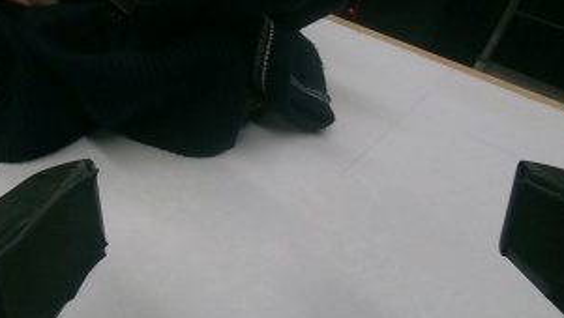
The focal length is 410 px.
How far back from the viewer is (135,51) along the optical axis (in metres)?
0.200

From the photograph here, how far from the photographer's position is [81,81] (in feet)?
0.631

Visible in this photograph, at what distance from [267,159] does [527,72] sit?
64.19 inches

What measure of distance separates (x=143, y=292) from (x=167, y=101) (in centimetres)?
9.9

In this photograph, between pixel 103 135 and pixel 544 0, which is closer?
pixel 103 135

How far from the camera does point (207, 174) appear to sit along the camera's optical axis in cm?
21.9

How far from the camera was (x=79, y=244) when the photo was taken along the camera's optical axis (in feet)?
0.250

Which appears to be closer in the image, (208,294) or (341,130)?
(208,294)

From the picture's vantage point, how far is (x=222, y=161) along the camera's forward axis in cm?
23.2

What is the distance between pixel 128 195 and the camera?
194mm

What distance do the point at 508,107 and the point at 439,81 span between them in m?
0.068

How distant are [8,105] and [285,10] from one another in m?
0.149

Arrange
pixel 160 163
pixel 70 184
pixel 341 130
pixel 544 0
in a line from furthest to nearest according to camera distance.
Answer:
pixel 544 0 > pixel 341 130 > pixel 160 163 > pixel 70 184

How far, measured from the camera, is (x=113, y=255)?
0.542 feet

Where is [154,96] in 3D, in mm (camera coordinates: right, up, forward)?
(-65, 32, 205)

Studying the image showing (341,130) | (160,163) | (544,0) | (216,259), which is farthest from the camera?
(544,0)

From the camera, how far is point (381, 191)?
9.43 inches

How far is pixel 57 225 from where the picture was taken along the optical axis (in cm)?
6.9

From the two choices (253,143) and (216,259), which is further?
(253,143)

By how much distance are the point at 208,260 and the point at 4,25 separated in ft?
0.508

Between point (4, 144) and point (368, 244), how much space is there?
0.610 feet

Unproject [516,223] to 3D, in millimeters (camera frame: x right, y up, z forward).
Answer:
(49, -14, 87)

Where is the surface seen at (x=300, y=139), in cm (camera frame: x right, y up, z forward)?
(1.2, 1.3, 26.8)
